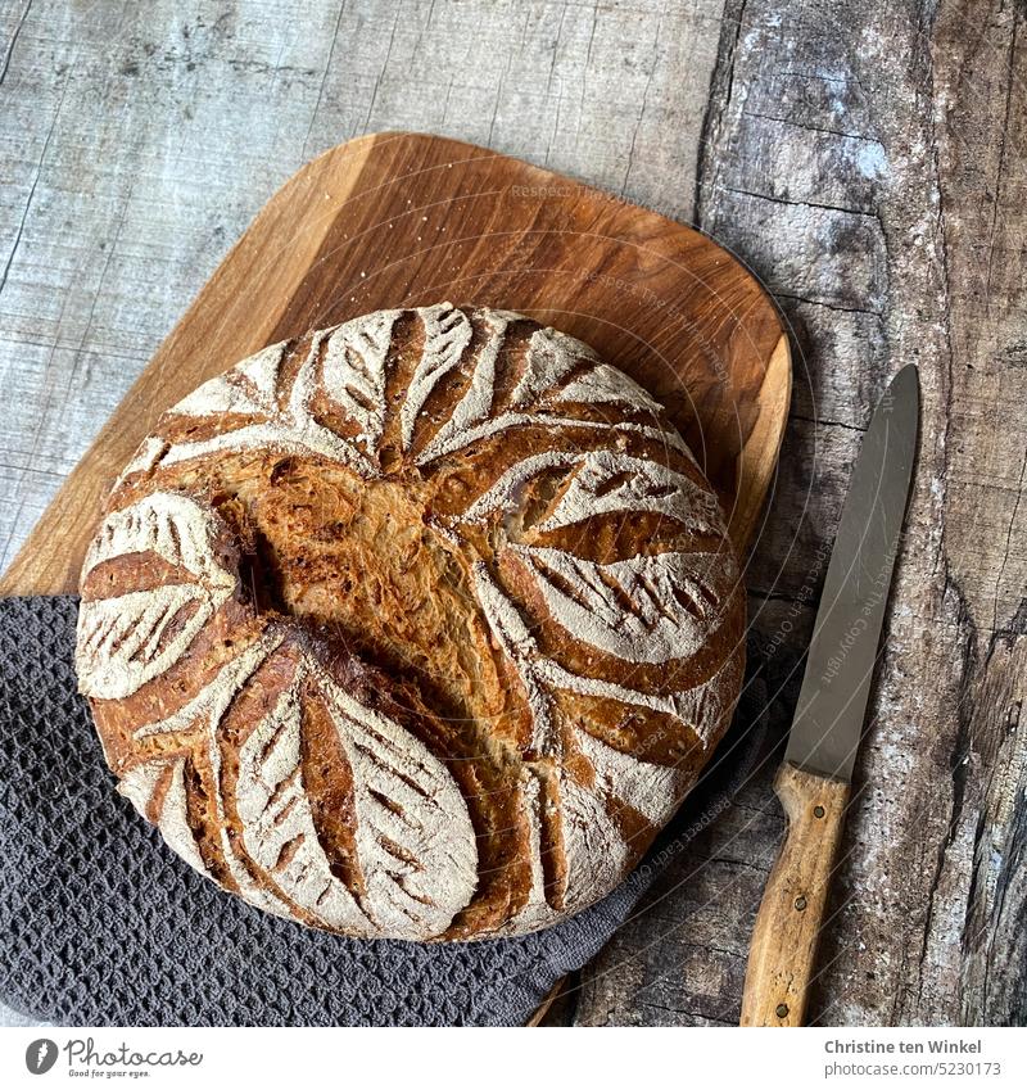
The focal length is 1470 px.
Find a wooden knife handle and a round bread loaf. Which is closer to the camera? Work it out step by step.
Wooden knife handle: pixel (793, 899), depth: about 58.6 cm
Round bread loaf: pixel (415, 627), depth: about 51.4 cm
Comparison: 51.4 < 58.6
Closer: round bread loaf
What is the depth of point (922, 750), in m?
0.614
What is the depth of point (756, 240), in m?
0.646
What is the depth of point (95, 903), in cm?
60.9
